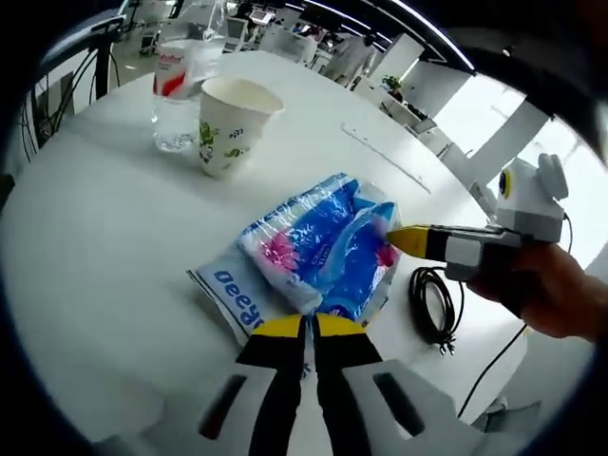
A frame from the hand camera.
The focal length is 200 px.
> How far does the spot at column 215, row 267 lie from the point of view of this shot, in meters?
0.119 m
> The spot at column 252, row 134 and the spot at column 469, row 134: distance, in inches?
155.8 in
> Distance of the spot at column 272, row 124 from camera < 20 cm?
no
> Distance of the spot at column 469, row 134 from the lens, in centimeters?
239.6 cm
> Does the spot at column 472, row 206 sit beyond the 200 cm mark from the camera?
no
